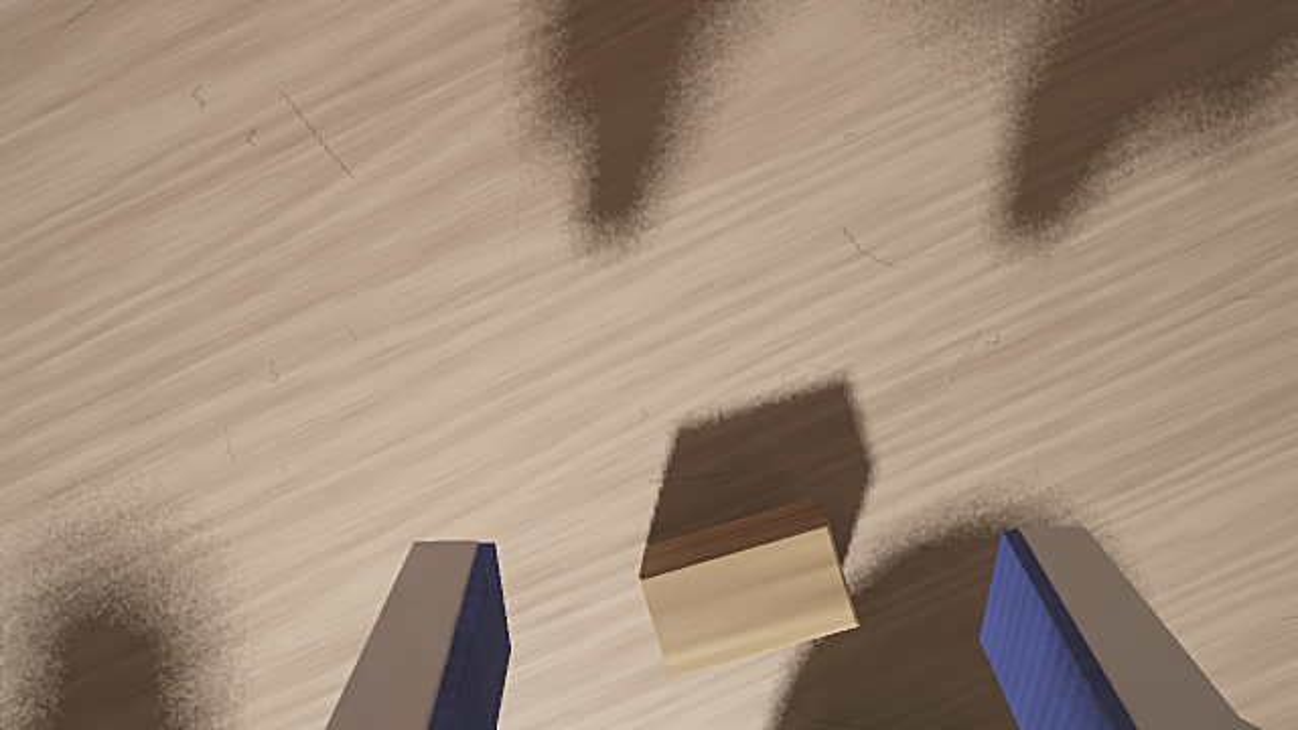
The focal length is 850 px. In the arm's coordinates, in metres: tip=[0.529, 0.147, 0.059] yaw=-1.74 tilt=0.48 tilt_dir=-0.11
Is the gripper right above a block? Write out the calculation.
Block: pixel (745, 589)
Where the gripper would land: (725, 507)
Offset right in the image ≈ 0.002 m
Offset up in the image ≈ -0.009 m
Image right, in the arm's axes = (cos(yaw), sin(yaw)) = (cos(-1.74), sin(-1.74)) = (-0.168, -0.986)
Image up, in the arm's axes = (-sin(yaw), cos(yaw)) = (0.986, -0.168)
Move = offset right * image right + offset up * image up = 0.002 * (-0.168, -0.986) + (-0.009) * (0.986, -0.168) = (-0.009, 0.000) m
New position = tip + move = (0.529, 0.147) + (-0.009, 0.000) = (0.520, 0.147) m
Distance to move = sqrt((-0.009)^2 + 0.000^2) = 0.009 m
Lined up (within 0.02 m)? 0.009 < 0.02, so yes
